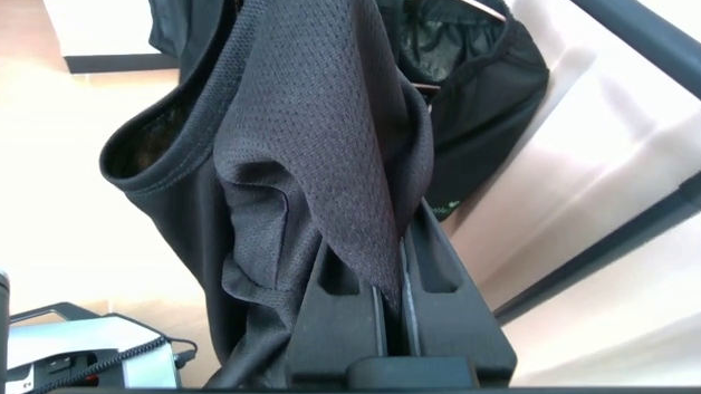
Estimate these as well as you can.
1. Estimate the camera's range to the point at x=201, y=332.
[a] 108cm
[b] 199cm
[a]
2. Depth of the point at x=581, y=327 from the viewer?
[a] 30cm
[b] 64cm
[b]
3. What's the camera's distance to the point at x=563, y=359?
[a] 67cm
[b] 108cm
[a]
